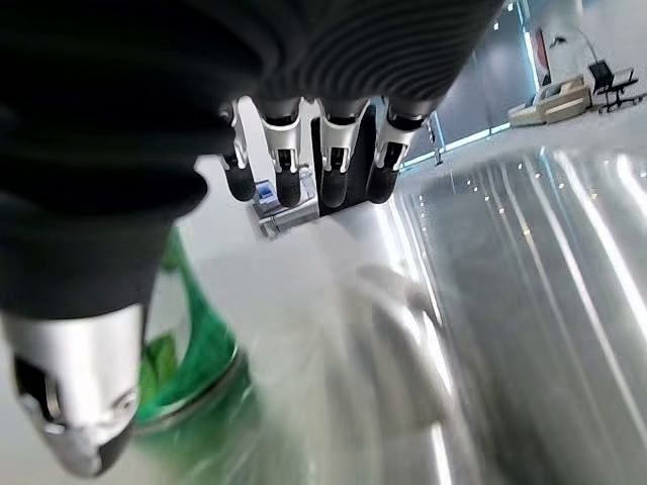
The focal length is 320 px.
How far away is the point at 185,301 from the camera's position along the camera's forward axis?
0.497ft

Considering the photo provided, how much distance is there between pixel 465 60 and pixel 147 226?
8.2cm

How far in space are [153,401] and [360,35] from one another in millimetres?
154

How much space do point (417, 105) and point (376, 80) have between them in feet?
0.153

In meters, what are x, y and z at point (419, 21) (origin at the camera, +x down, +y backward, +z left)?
(-0.046, -0.063, -0.022)

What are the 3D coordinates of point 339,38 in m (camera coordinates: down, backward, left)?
(-0.043, -0.063, -0.006)

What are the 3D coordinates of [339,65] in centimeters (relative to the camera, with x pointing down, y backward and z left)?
(-4.3, -7.1, -0.7)

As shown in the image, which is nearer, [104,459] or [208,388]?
[104,459]

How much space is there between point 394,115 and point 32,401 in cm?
15.1

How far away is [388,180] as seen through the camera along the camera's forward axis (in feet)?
0.593

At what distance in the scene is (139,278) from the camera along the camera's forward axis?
60mm

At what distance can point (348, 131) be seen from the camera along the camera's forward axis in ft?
0.546

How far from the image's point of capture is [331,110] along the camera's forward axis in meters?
0.151

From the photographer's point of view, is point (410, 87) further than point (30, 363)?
Yes

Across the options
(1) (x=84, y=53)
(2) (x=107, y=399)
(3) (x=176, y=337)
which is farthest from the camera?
(3) (x=176, y=337)

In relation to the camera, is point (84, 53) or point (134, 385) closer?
point (84, 53)

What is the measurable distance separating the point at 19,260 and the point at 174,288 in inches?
3.87

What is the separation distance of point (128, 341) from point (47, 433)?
2.4 cm

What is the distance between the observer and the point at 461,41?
0.229 ft

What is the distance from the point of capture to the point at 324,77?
74mm

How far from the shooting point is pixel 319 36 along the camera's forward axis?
0.201 feet

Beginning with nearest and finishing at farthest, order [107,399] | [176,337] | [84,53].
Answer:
[84,53]
[107,399]
[176,337]

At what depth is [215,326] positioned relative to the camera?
0.161 meters
